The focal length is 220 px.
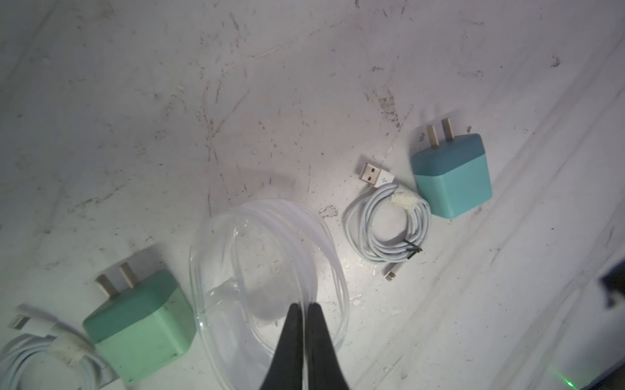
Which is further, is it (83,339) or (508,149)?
(508,149)

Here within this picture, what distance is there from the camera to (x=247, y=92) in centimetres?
14.6

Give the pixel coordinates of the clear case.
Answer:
(270,256)

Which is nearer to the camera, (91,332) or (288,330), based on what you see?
(288,330)

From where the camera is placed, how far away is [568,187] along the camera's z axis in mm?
199

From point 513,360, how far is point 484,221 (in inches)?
5.28

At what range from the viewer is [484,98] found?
0.577ft

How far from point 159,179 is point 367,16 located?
17.5cm

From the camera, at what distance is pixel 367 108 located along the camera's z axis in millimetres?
161

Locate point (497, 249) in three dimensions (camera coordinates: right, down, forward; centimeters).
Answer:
(16.6, 4.7, 19.2)

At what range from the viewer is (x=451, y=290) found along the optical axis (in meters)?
0.19

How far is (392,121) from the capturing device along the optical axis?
165mm

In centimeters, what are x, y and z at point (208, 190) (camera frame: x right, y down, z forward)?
(-6.7, -0.1, 14.8)

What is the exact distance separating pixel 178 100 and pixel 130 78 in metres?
0.03

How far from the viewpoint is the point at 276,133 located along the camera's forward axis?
152 millimetres

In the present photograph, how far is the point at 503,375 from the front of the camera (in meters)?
0.21

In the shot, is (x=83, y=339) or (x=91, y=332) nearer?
(x=91, y=332)

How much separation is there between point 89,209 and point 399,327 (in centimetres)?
23.9
